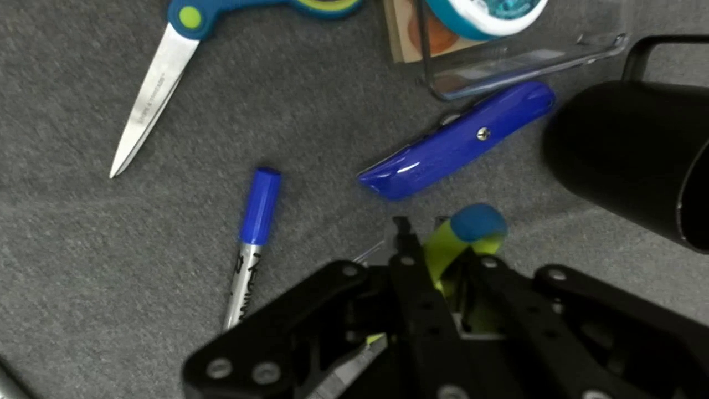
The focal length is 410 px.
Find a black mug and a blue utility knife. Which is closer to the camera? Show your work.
Black mug: at (626, 149), depth ≈ 22.4 cm
Blue utility knife: at (460, 144), depth ≈ 25.7 cm
Compare the depths: 22.4 < 25.7
Closer to the camera: black mug
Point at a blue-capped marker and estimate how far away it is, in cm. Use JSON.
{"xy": [261, 208], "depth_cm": 23.7}
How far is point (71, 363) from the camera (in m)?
0.261
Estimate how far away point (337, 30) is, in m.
0.225
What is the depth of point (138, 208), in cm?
23.5
